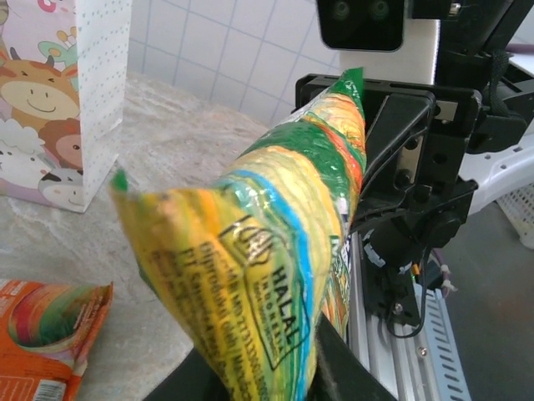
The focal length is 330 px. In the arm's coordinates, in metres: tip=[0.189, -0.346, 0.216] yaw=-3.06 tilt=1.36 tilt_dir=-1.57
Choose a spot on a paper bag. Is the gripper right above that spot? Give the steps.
Paper bag: pixel (63, 48)
Spot straight below the gripper: (270, 314)
Offset right in the picture ≈ -0.146 m
Offset up in the picture ≈ 0.196 m
Picture right, in the arm's axes = (cos(yaw), sin(yaw)) = (cos(-3.06), sin(-3.06)) = (-0.997, -0.082)
Picture up, in the arm's axes = (-sin(yaw), cos(yaw)) = (0.082, -0.997)
Move = offset right × picture right + offset up × picture up = -0.146 × (-0.997, -0.082) + 0.196 × (0.082, -0.997) = (0.162, -0.183) m
Goal = tip + move = (0.189, -0.346) + (0.162, -0.183) = (0.351, -0.529) m
Length of the move = √(0.162² + (-0.183)²) = 0.244 m
Lined up (within 0.02 m)? 0.244 ≥ 0.02, so no
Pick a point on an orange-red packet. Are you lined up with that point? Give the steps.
Orange-red packet: pixel (51, 322)
Spot straight below the gripper: (270, 314)
Offset right in the picture ≈ -0.105 m
Offset up in the picture ≈ 0.068 m, ignoring height (the point only appears below the landing spot because of the viewpoint)
Picture right, in the arm's axes = (cos(yaw), sin(yaw)) = (cos(-3.06), sin(-3.06)) = (-0.997, -0.082)
Picture up, in the arm's axes = (-sin(yaw), cos(yaw)) = (0.082, -0.997)
Move = offset right × picture right + offset up × picture up = -0.105 × (-0.997, -0.082) + 0.068 × (0.082, -0.997) = (0.110, -0.059) m
Goal = tip + move = (0.189, -0.346) + (0.110, -0.059) = (0.299, -0.405) m
Length of the move = √(0.110² + (-0.059)²) = 0.125 m
Lined up (within 0.02 m)? 0.125 ≥ 0.02, so no
